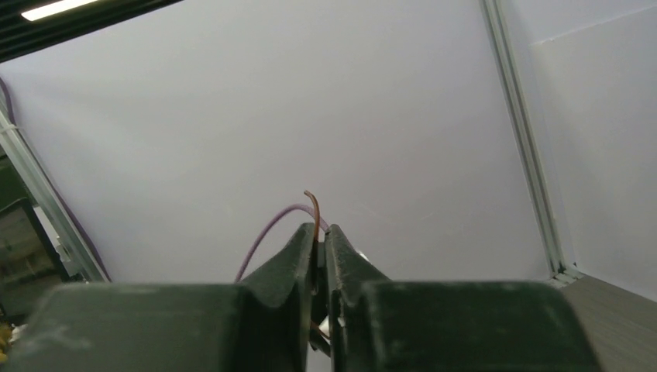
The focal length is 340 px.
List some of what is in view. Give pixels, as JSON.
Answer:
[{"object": "brown cable", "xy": [314, 204]}]

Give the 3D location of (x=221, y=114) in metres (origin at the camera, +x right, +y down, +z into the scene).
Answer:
(-0.212, -0.157, 0.693)

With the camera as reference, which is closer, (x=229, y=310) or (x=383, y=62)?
(x=229, y=310)

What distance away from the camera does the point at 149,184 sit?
0.682 m

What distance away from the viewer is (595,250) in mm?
816

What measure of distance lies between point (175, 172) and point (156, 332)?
0.721 metres

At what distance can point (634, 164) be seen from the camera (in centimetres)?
65.1

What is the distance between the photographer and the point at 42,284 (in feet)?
1.908

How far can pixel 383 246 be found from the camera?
0.822 m

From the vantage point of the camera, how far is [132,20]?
62.8 cm

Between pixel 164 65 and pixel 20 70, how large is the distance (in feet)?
0.799

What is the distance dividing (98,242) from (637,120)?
1.069m

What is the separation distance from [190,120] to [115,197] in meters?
0.216

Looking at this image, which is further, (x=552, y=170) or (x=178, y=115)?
(x=552, y=170)

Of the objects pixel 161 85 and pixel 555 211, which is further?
pixel 555 211

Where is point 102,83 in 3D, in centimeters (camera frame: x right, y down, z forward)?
(-42.4, -20.4, 63.5)

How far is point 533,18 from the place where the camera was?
0.722m

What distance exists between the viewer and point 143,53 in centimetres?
64.2
